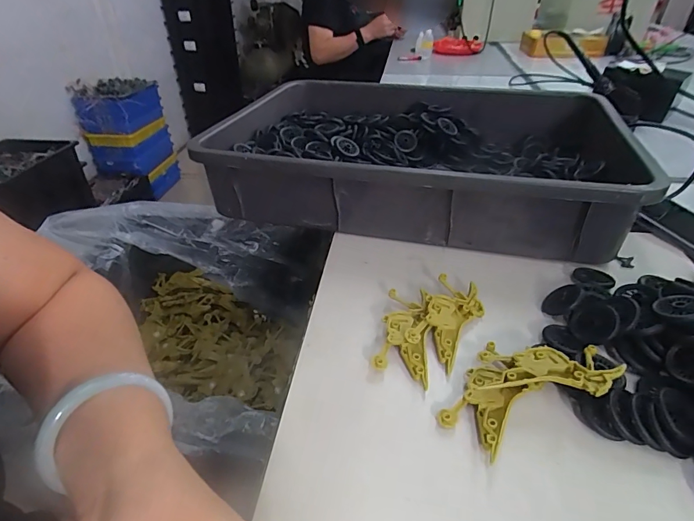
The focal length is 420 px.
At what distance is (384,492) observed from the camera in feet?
0.86

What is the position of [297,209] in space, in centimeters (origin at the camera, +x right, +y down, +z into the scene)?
(-5.9, -6.0, 49.4)

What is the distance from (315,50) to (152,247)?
1.34m

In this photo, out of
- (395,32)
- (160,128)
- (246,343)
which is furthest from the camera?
(160,128)

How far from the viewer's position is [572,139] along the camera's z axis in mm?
623

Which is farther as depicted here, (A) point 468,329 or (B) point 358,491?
(A) point 468,329

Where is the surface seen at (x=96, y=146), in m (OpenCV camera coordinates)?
(-1.254, -0.572, 2.081)

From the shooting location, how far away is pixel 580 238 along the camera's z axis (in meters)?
0.42

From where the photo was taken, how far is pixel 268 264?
0.77m

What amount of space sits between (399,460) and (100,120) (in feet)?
7.38

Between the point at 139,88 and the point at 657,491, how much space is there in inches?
94.65

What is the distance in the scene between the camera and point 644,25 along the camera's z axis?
49.80 inches

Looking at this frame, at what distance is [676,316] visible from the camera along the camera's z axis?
320mm

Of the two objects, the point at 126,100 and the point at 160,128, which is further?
the point at 160,128

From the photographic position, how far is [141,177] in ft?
6.99

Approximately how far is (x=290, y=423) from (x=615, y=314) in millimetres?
272

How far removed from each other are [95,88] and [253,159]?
1973 mm

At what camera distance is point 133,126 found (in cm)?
202.1

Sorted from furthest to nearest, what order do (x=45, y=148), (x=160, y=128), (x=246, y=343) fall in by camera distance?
(x=160, y=128) → (x=45, y=148) → (x=246, y=343)

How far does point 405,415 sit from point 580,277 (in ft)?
0.80

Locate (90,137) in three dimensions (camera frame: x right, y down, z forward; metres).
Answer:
(-1.259, -0.603, 2.038)

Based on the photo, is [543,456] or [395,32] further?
[395,32]

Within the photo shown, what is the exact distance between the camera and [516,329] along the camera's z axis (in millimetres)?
372
